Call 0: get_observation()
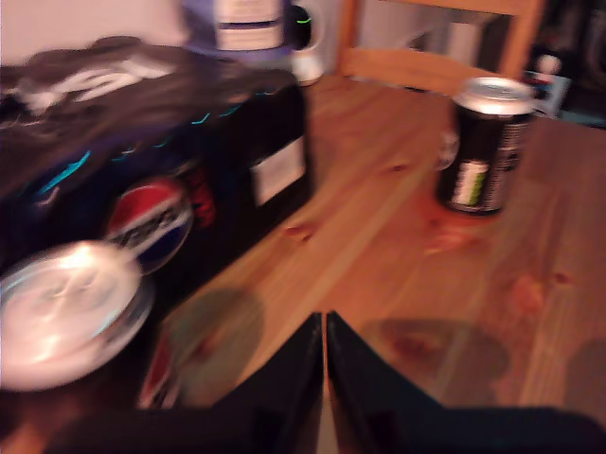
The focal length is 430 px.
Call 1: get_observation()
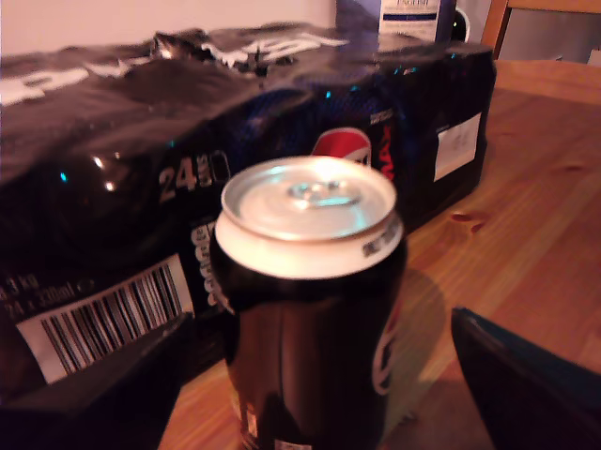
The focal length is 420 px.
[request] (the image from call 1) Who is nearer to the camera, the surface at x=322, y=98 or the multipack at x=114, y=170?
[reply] the multipack at x=114, y=170
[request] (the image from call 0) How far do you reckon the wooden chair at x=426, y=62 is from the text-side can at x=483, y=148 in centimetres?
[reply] 45.1 cm
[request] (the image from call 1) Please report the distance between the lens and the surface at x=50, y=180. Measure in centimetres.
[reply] 14.0 cm
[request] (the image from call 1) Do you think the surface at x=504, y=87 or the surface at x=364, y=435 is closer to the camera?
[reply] the surface at x=364, y=435
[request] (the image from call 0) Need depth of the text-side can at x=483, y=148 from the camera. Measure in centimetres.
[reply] 35.5 cm
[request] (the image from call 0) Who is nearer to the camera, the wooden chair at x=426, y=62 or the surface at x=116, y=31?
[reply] the surface at x=116, y=31
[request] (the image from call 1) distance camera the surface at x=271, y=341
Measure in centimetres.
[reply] 12.6 cm
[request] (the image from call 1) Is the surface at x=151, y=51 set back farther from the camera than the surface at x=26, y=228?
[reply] yes
